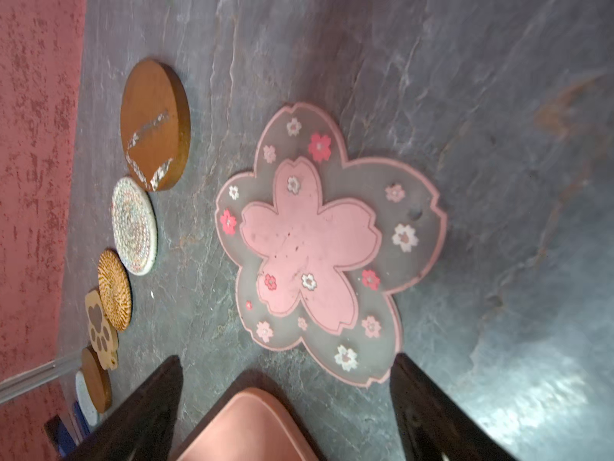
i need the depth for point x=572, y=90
0.096 metres.
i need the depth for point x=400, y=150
0.126 metres.
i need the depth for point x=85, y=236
0.394 metres.
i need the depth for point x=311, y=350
0.171 metres.
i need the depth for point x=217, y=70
0.182 metres.
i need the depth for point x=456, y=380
0.128 metres.
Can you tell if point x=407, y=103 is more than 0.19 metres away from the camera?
No.
